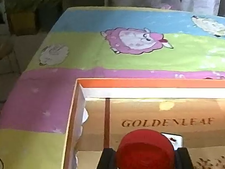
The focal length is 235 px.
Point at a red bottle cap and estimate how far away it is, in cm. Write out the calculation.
Position in the image: (145, 155)
Endpoints: (116, 152), (174, 159)
Apparent size = √((174 − 116)² + (159 − 152)²) = 58 px
True size ≈ 2.8 cm
Depth = focal length × true size ÷ apparent size = 235 × 2.8 ÷ 58 = 11.3 cm
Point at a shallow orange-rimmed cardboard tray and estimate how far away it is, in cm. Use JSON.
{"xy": [179, 82], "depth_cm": 29.7}
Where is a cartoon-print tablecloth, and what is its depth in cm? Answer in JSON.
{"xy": [167, 51], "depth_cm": 40.9}
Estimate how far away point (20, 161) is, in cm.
21.5
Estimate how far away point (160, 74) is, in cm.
35.6
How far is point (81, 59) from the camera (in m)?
0.370
